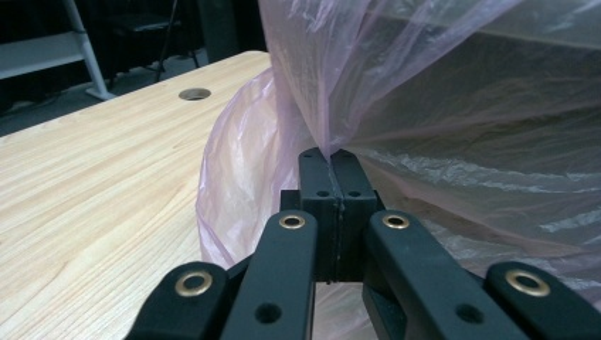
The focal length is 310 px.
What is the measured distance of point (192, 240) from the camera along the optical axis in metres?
0.26

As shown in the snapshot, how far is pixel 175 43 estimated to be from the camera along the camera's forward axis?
91.22 inches

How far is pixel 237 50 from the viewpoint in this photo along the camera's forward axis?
5.048ft

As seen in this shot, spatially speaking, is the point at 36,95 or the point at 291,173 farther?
the point at 36,95

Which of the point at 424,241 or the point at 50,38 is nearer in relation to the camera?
the point at 424,241

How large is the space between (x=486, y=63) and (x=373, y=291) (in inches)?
2.97

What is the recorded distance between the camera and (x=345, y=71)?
9.9 cm

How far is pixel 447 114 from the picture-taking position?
105 millimetres

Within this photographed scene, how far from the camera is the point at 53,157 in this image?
33.7cm

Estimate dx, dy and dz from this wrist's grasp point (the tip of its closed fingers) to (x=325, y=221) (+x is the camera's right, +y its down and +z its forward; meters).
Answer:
(-0.003, 0.006, -0.030)

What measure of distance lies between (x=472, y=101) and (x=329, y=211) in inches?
2.42

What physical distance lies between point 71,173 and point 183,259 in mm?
180

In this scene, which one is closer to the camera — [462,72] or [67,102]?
[462,72]

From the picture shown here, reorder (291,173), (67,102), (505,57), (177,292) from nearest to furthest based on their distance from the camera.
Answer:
(177,292) → (505,57) → (291,173) → (67,102)

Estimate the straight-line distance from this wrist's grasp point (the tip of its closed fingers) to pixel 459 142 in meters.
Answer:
0.05

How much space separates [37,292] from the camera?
212 mm

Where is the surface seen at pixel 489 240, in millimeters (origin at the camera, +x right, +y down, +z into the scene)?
(83, 31, 134)

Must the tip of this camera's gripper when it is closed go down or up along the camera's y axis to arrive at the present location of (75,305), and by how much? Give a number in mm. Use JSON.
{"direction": "down", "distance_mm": 84}

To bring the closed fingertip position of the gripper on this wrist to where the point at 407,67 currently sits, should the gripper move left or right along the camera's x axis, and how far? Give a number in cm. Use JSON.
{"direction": "right", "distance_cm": 2.4}

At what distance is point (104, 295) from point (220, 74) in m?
0.44

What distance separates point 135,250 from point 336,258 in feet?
0.71

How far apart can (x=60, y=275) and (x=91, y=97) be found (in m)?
2.12

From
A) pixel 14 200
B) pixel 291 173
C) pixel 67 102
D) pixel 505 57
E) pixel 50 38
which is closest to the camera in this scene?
pixel 505 57

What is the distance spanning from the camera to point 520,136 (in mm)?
105

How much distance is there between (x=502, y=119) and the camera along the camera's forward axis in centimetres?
10.2

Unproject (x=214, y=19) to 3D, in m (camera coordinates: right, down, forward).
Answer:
(-0.398, -0.701, 1.418)

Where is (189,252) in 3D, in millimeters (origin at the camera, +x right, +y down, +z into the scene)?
(-89, 66, 245)
